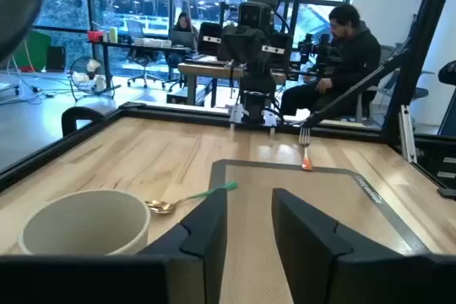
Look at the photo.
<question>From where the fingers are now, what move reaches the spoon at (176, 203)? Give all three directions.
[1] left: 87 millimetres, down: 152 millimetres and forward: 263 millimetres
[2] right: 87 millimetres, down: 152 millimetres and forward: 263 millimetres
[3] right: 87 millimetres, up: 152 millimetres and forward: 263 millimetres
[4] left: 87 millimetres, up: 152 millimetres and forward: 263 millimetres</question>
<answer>[1] left: 87 millimetres, down: 152 millimetres and forward: 263 millimetres</answer>
